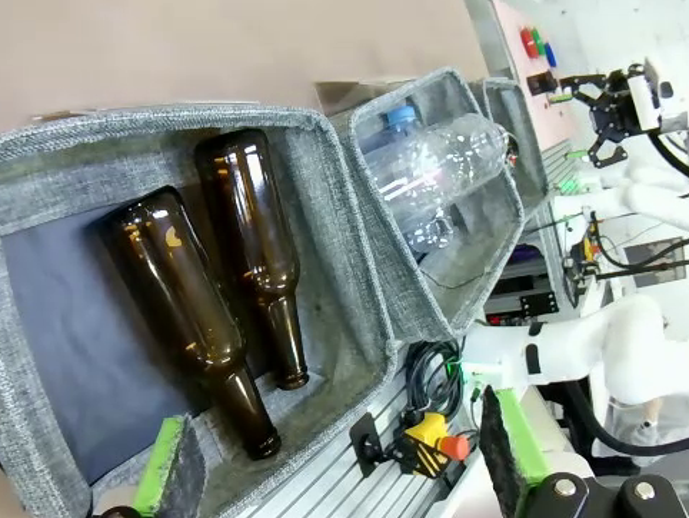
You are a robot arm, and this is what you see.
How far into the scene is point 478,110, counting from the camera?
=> 0.642 m.
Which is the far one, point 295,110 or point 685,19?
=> Point 685,19.
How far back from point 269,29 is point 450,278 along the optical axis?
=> 0.099 m.
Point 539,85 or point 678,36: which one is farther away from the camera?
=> Point 678,36.
